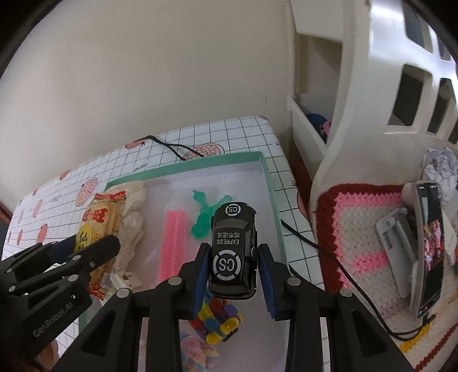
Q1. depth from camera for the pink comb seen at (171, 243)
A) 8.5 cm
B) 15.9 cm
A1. B

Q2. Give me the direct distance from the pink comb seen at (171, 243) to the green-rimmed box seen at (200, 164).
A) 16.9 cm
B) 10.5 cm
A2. B

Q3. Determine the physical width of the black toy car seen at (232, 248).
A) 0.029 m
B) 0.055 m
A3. A

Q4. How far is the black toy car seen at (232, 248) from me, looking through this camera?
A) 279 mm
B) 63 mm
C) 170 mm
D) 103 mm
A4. D

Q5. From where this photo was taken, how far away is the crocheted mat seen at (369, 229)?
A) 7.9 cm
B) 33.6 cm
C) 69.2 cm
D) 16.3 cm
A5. D

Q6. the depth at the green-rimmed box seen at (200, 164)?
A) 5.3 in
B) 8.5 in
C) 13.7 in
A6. B

